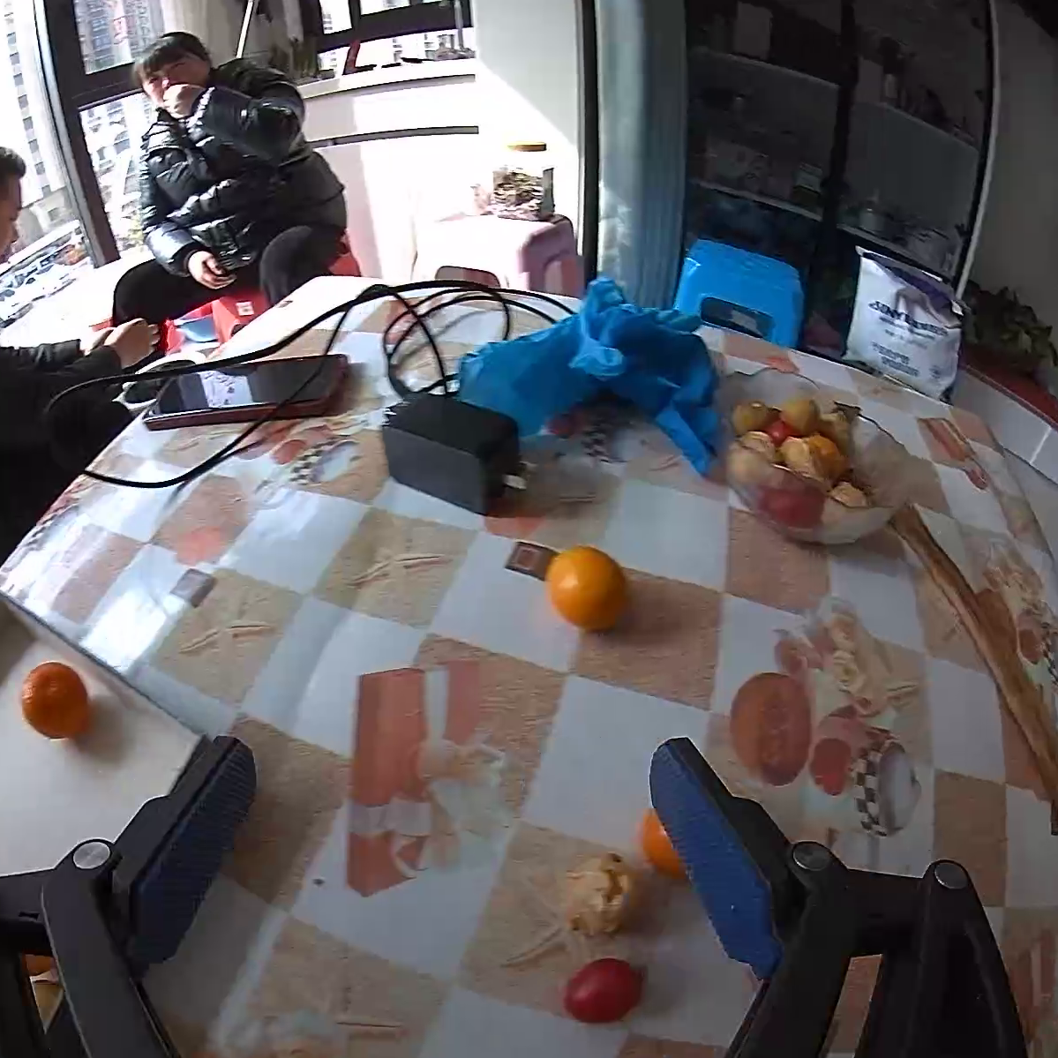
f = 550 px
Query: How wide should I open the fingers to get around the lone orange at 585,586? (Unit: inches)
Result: I'd estimate 1.4in.
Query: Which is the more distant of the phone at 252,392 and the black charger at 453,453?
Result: Probably the phone.
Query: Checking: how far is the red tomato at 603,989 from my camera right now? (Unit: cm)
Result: Roughly 12.7cm.
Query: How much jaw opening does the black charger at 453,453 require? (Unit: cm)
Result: Approximately 7.1cm.
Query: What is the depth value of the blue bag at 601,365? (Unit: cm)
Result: About 26.9cm from the camera.
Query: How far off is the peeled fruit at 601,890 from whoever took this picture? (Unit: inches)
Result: Its depth is about 5.6in.
